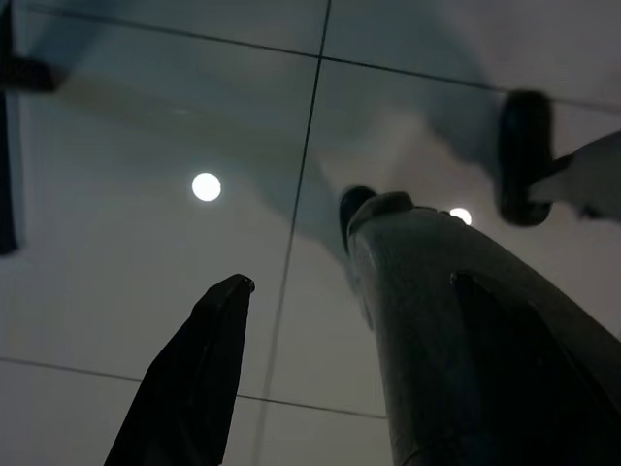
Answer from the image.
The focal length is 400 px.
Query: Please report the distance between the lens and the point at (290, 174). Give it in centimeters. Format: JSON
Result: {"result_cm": 57.9}
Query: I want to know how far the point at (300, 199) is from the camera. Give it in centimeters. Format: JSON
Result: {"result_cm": 58.9}
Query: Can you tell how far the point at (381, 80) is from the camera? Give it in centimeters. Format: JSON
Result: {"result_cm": 54.9}
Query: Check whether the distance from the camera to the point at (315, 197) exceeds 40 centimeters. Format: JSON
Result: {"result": true}
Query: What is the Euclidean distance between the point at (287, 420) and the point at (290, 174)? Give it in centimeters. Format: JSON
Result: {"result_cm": 42.5}
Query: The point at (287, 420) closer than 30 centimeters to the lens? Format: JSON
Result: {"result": false}
